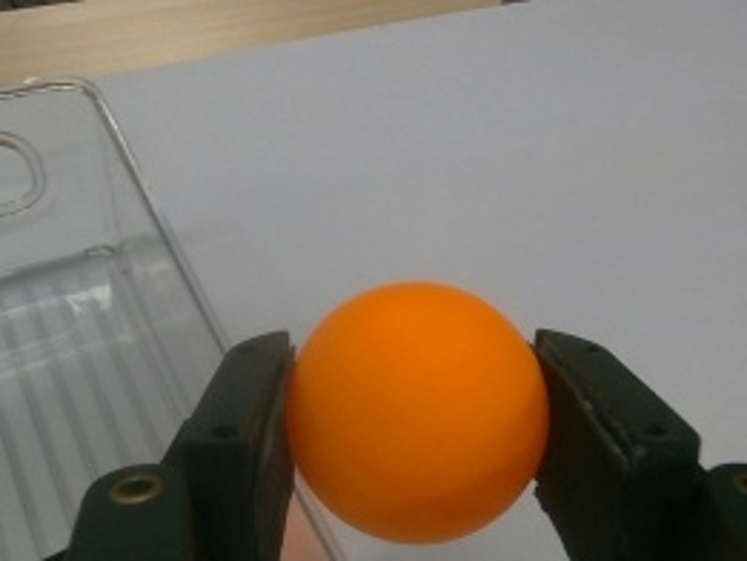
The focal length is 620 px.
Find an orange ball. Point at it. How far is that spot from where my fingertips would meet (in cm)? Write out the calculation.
Where the fingertips would meet: pixel (405, 385), depth ≈ 11.4 cm
Orange ball: pixel (416, 410), depth ≈ 7.2 cm
Forward = object depth - fingertip depth = 7.2 - 11.4 = -4.2 cm
Right of the fingertips ≈ -0.2 cm
Down from the fingertips ≈ 0.0 cm
Straight-line distance = √(forward² + right² + down²) = √((-4.2)² + (-0.2)² + 0.0²) = 4.2 cm
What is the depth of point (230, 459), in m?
0.072
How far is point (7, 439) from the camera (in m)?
0.197
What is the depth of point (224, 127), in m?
0.292
